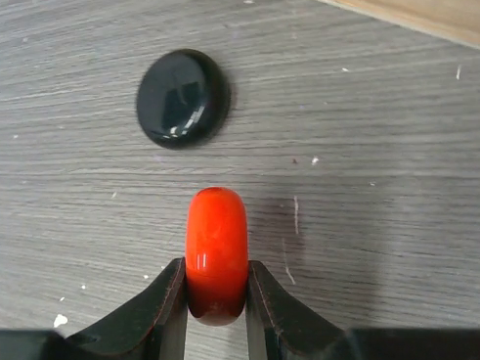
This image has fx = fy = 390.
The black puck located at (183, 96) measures 4.7 cm across.
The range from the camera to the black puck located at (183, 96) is 17.9 cm.
